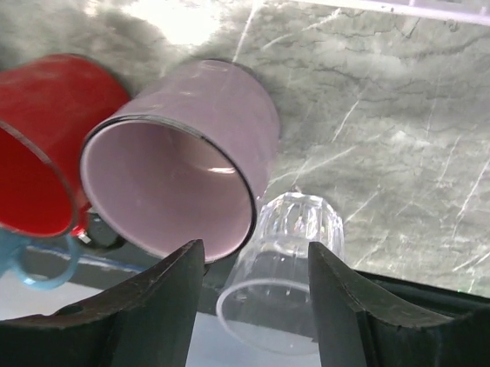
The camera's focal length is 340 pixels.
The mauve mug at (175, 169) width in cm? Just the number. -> 11
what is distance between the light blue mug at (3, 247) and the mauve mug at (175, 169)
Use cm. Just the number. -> 13
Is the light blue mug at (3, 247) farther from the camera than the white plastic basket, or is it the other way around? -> light blue mug
